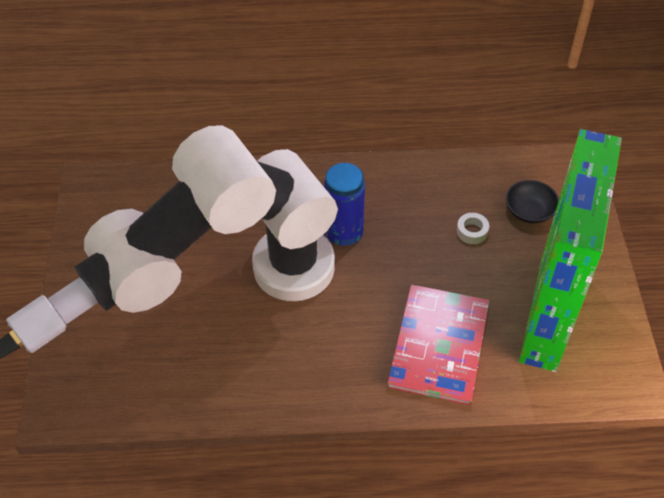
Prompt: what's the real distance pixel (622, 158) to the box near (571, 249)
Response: 1.49 m.

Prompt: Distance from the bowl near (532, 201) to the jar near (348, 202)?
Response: 0.35 m.

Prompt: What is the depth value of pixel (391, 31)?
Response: 2.86 m.

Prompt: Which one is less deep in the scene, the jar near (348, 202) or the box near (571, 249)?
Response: The box.

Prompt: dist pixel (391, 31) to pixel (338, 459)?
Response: 1.42 m.

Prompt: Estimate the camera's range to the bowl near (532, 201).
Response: 1.57 m.

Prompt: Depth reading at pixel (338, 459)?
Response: 2.02 m.

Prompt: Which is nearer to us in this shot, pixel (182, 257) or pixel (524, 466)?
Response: Pixel (182, 257).

